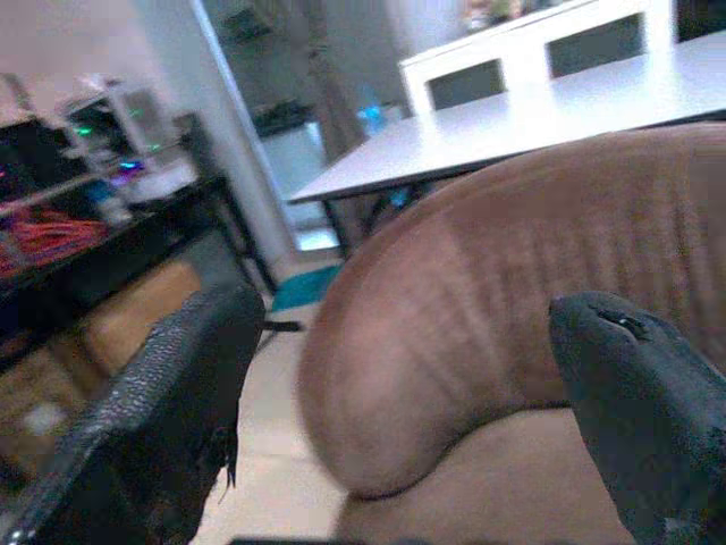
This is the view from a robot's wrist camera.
(1) Along the viewing direction, how far away is point (439, 481)? Round it.
Solution: Close to 0.66 m.
(2) depth of point (676, 225)
Round it.
Solution: Point (676, 225) sits about 0.58 m away.
(3) Could you work out the distance between point (614, 208) and point (159, 361)? Round it.
Solution: The distance is about 0.67 m.
(4) Can you tell me whether point (159, 361) or point (459, 276) is closer to the camera?
Solution: Point (159, 361) is nearer.
(5) If you stretched a string from point (676, 225) straight to point (606, 24), how long would it be? Round it.
Solution: Looks like 0.86 m.
